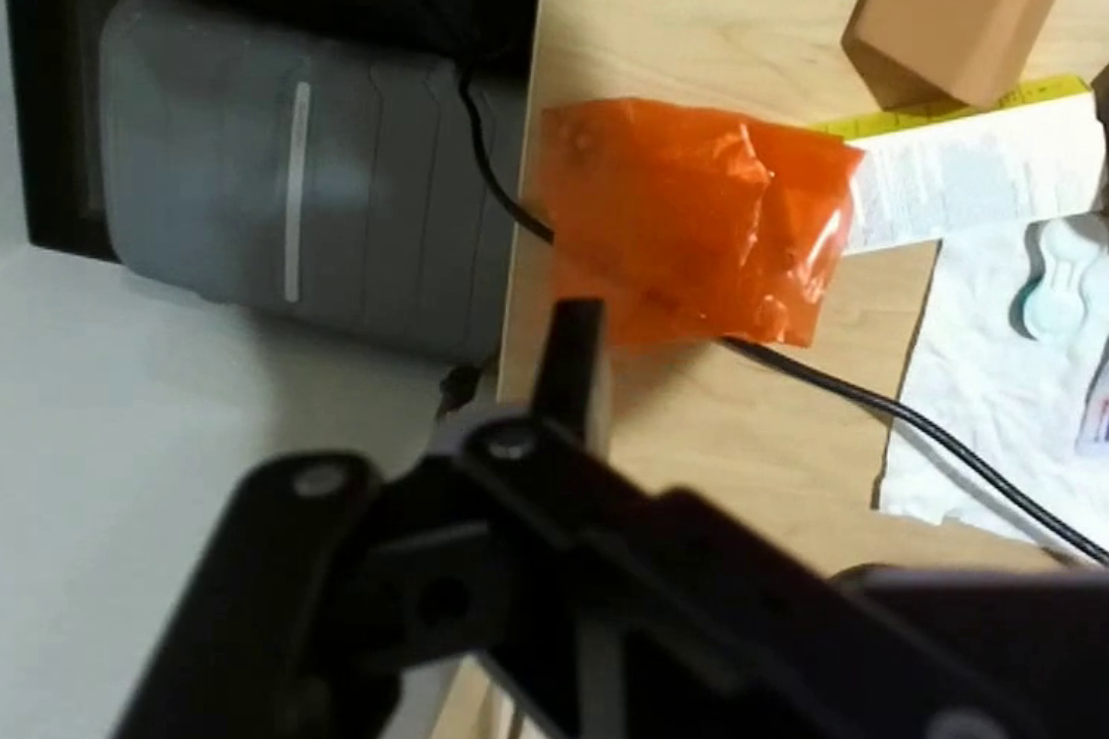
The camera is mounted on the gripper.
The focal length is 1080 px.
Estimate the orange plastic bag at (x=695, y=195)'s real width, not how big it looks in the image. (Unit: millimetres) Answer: Just about 97 mm.
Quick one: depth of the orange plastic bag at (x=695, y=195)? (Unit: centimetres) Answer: Maybe 45.4 cm.
